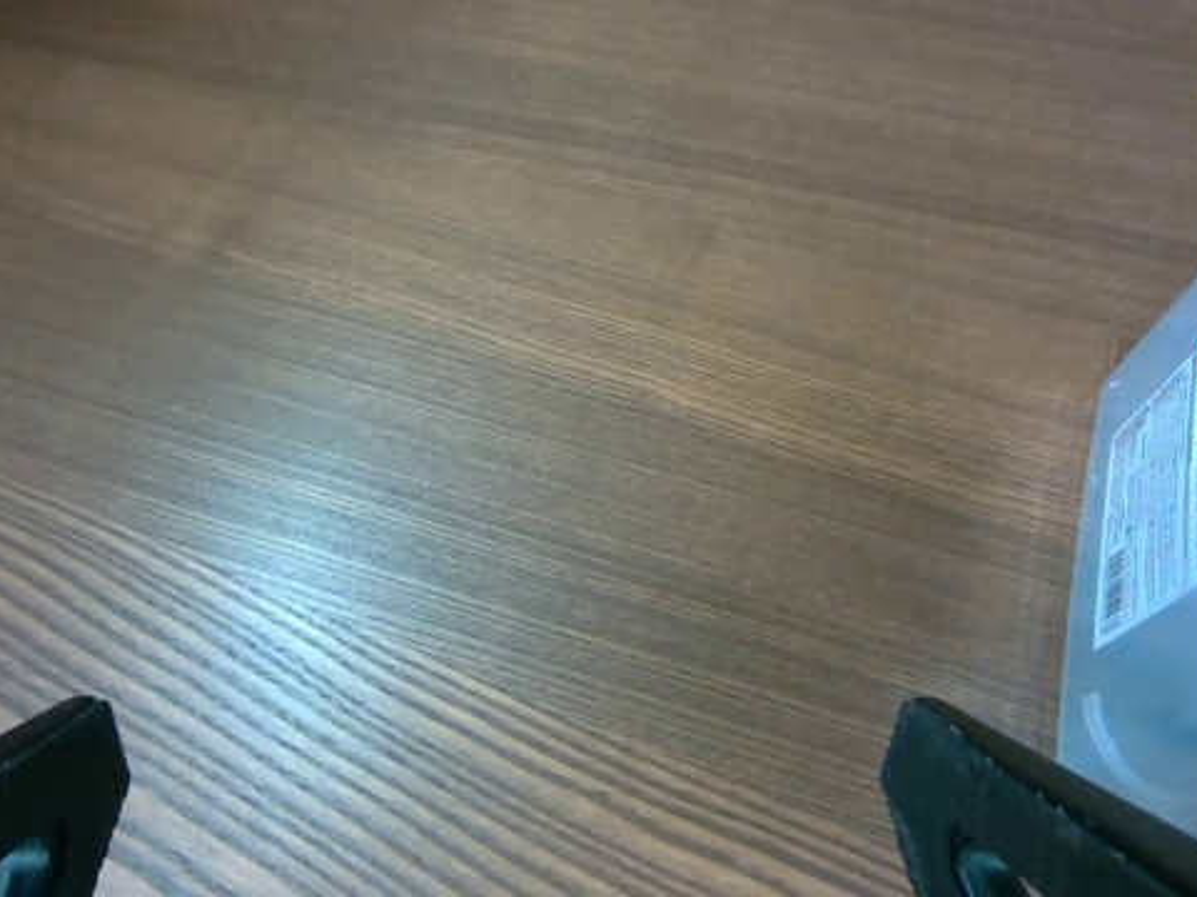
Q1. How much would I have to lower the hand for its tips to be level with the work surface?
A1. 0.164 m

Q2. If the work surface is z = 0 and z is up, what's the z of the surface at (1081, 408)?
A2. 0.000 m

